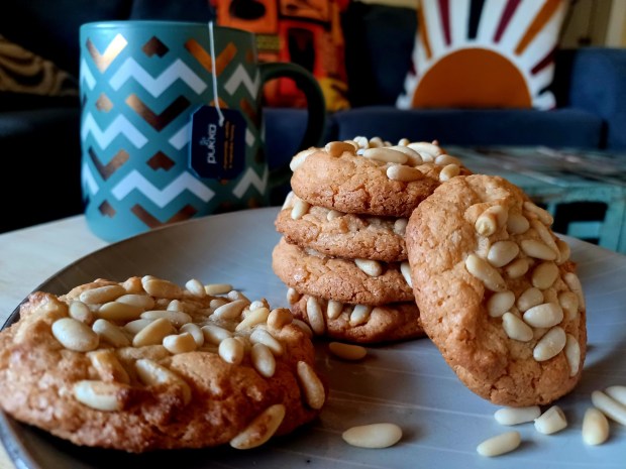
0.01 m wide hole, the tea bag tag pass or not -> no
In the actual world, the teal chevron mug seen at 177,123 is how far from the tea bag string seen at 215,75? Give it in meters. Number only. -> 0.024
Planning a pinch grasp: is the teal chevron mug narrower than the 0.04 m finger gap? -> no
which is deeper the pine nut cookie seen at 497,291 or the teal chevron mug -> teal chevron mug
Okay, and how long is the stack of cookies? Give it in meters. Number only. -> 0.068
